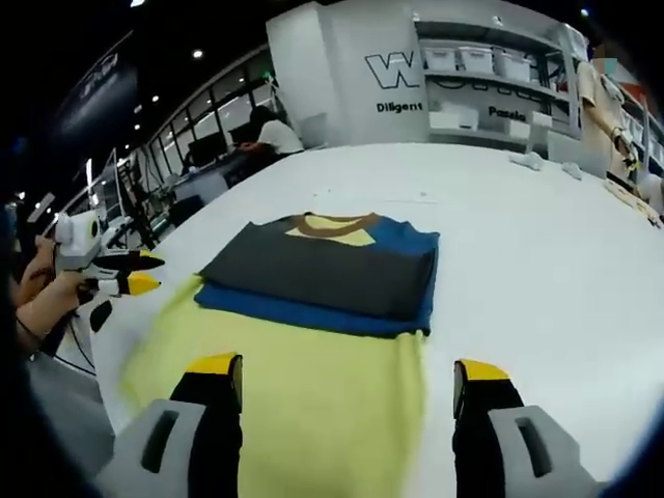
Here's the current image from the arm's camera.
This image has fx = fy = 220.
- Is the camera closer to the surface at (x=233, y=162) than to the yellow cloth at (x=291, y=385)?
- nope
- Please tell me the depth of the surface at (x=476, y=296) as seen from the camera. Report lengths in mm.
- Roughly 190 mm from the viewpoint.
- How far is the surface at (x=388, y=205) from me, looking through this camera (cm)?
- 37.1 cm.
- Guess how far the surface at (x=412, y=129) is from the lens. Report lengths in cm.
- 208.4 cm.
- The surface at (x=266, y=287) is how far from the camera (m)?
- About 0.247 m.
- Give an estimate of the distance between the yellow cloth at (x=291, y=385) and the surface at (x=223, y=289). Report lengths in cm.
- Straight line: 17.1 cm.
